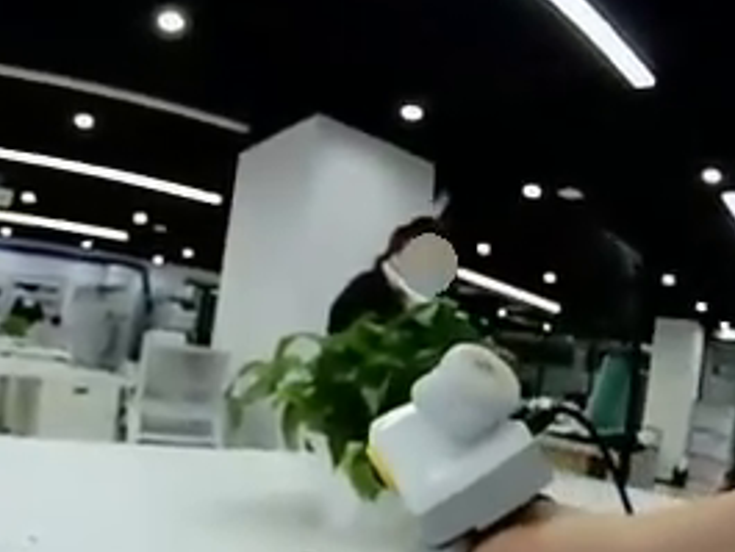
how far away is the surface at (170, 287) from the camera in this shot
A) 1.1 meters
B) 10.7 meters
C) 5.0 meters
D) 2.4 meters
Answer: C)
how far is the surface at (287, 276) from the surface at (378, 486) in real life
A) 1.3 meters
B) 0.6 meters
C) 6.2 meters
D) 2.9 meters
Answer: D)
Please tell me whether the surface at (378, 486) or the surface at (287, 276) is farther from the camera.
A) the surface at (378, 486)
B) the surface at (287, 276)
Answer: B)
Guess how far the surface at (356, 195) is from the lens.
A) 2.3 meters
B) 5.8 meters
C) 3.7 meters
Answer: C)
